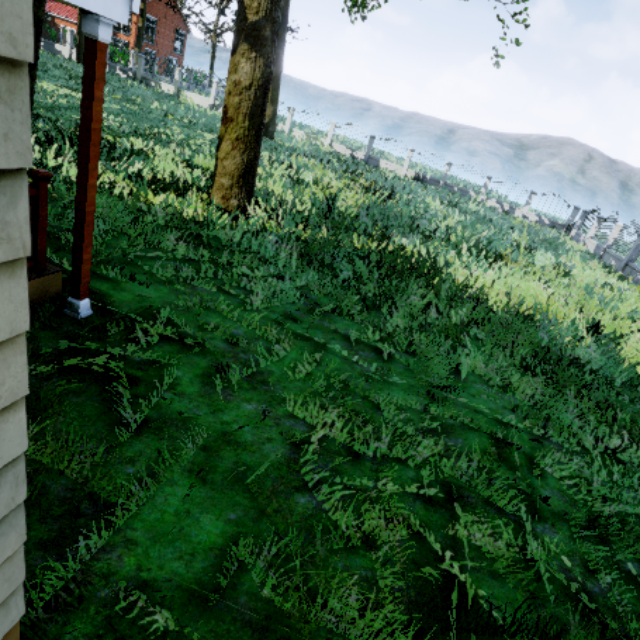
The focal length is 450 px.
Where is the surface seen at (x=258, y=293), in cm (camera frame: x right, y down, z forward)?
(-97, -41, 710)

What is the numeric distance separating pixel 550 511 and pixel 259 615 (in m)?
3.18

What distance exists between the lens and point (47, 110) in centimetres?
1510

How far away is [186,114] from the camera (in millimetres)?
25950

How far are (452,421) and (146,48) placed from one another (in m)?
59.8

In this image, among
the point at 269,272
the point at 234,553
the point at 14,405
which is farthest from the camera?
the point at 269,272

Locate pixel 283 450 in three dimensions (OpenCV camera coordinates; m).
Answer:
(-0.33, 1.20, 4.05)

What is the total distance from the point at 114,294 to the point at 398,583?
4.64 metres

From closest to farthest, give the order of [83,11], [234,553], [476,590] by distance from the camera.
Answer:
[234,553] → [476,590] → [83,11]

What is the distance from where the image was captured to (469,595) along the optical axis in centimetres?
321

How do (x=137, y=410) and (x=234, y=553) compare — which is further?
(x=137, y=410)

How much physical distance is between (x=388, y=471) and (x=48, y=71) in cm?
3170

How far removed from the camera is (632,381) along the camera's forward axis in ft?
28.5

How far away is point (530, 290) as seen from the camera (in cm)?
1196

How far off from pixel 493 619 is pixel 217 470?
232cm

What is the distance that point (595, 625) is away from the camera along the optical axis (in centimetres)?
319

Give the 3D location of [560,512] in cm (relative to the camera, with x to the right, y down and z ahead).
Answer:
(242, 195, 442)

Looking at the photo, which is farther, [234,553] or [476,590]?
[476,590]

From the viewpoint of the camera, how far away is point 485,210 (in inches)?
1187

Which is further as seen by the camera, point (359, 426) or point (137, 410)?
point (359, 426)

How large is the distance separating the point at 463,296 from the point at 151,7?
56.6m

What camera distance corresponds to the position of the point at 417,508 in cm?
389

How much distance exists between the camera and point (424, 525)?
3.55 metres
